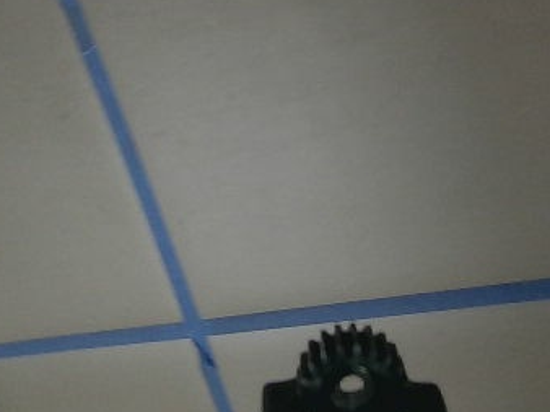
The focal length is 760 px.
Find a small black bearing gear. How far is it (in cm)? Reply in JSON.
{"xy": [350, 378], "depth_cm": 15.4}
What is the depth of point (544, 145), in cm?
31.2
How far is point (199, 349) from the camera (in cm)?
40.7
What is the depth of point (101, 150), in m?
0.385
